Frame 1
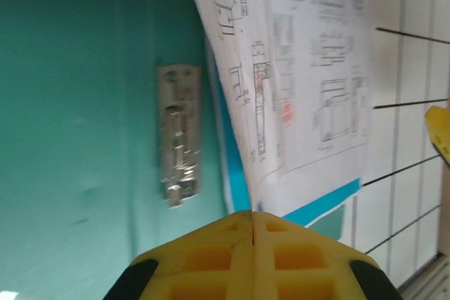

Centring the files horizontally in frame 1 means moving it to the left.
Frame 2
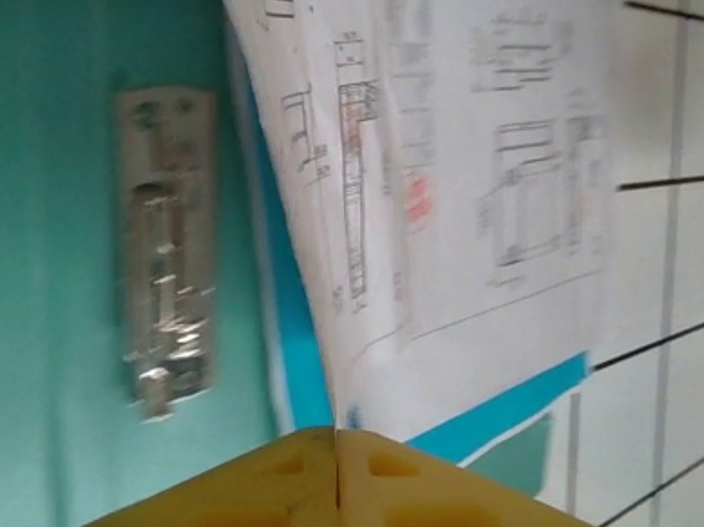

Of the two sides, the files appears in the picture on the right.
